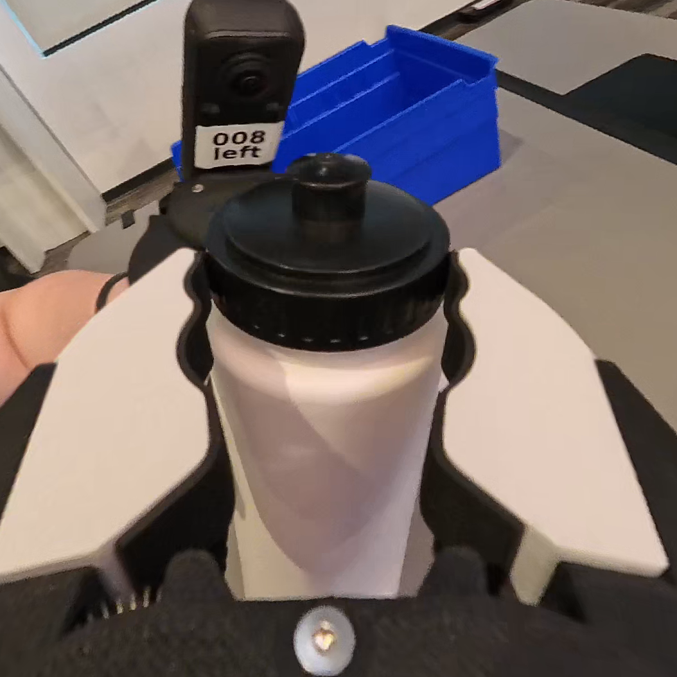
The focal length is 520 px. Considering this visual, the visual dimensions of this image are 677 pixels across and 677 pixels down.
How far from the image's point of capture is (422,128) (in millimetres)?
405

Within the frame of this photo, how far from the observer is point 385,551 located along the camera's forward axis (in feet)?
0.623

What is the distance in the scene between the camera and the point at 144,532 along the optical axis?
2.66 inches

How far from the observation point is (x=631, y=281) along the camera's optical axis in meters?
0.337

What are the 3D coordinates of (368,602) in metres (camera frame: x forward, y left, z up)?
(0.057, -0.003, -0.027)

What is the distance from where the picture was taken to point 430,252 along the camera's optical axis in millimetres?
128

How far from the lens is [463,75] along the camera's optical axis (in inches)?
17.46

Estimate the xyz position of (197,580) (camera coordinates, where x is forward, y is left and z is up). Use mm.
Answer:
(62, 16, -27)

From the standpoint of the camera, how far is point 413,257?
12.4 centimetres

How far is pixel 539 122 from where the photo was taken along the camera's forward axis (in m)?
0.492

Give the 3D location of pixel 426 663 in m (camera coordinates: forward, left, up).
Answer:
(0.053, -0.008, -0.030)

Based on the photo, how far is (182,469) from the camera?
0.243 ft
